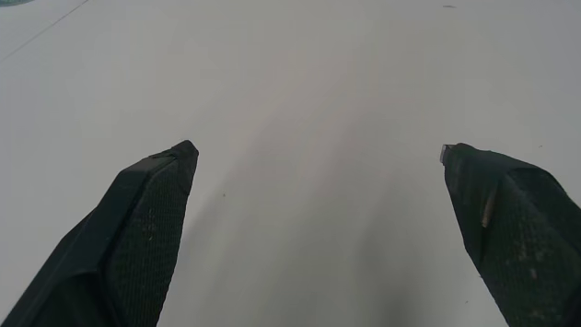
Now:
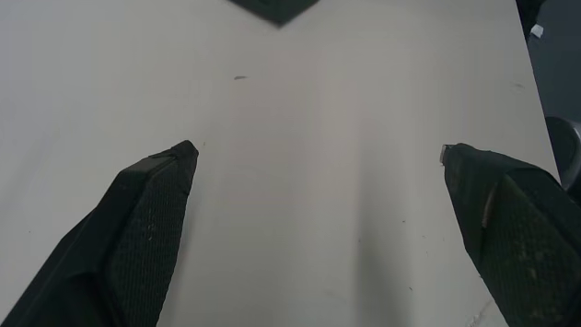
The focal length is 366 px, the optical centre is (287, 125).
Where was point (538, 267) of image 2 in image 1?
on the gripper
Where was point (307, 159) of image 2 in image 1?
[503, 79]
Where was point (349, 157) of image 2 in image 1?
[543, 86]
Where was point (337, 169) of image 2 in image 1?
[530, 93]
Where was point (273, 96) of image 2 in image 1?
[479, 26]
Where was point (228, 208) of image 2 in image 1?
[430, 95]
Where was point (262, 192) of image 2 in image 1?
[460, 92]
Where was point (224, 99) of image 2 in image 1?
[435, 19]
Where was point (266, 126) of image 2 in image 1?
[470, 47]
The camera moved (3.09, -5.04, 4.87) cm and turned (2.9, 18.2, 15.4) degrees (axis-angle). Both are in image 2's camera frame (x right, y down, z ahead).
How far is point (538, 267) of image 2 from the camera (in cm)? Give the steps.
Same point in image 1: it moves with the camera, so can't triangulate
Depth by eye ~ 6.3 cm
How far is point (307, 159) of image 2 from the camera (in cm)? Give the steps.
Same point in image 1: (503, 79)
Lens distortion: small
Corrected for the turn = (503, 79) rotated by (-2.9, -18.2, -15.4) degrees = (353, 67)
Shift in y = 67 - 159 = -92 px
Pixels from centre = 67 - 125 = -58 px
Depth = (focal length * move down - pixels from centre * move ahead) / shift = (366 * (-5.04) - (-58) * 4.87) / (-92) = (-1844.64 - (-282.46)) / (-92) = -1562.18 / (-92) = 17.0 cm
